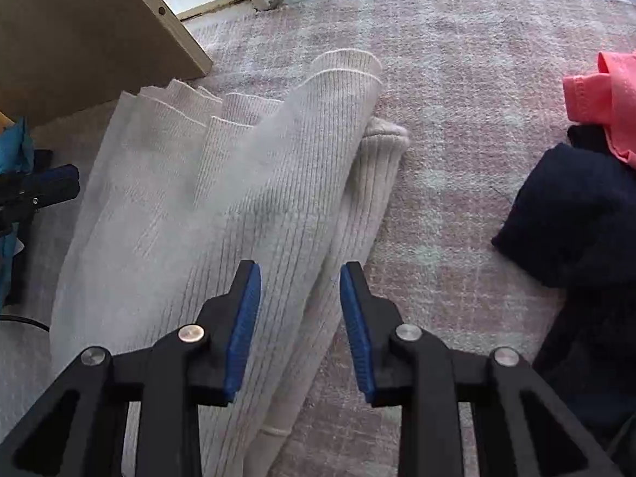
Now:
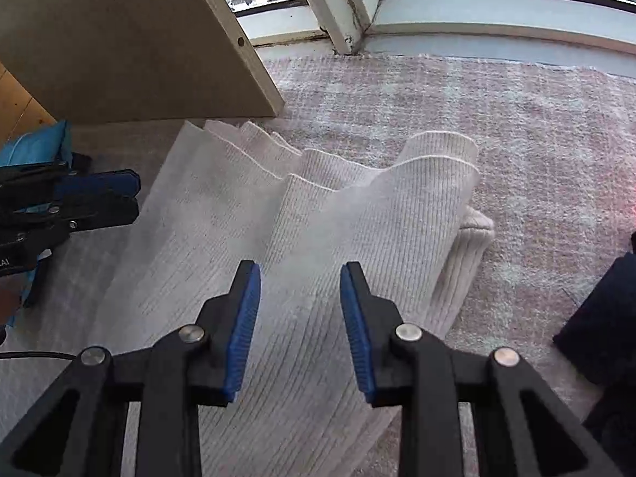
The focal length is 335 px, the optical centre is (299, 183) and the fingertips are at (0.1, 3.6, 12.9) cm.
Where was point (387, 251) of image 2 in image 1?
[291, 163]
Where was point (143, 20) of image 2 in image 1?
[75, 8]
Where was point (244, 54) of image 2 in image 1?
[166, 22]
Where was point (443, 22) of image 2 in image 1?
out of view
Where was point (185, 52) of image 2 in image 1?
[116, 31]
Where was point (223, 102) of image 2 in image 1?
[158, 72]
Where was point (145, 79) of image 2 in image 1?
[86, 64]
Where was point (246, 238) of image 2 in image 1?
[179, 184]
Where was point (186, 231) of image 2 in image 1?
[127, 189]
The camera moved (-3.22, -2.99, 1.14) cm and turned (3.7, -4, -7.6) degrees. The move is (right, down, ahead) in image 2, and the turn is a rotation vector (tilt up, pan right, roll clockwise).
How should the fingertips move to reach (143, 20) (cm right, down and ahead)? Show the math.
Same point in image 1: (75, 8)
Lens distortion: too large to triangulate
Depth by eye ~ 22.0 cm
Right of the camera ~ -12.3 cm
Down from the camera ~ -12.8 cm
From the fingertips = (right, down, depth) - fingertips = (-12.3, -12.8, 22.0) - (0.1, 3.6, 12.9) = (-12.4, -16.4, 9.1) cm
Between the fingers? no
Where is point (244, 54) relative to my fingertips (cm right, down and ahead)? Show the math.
Same point in image 1: (166, 22)
Lens distortion: too large to triangulate
Depth by eye ~ 23.8 cm
Right of the camera ~ -4.2 cm
Down from the camera ~ -9.8 cm
From the fingertips = (right, down, depth) - fingertips = (-4.2, -9.8, 23.8) - (0.1, 3.6, 12.9) = (-4.3, -13.4, 10.9) cm
Between the fingers? no
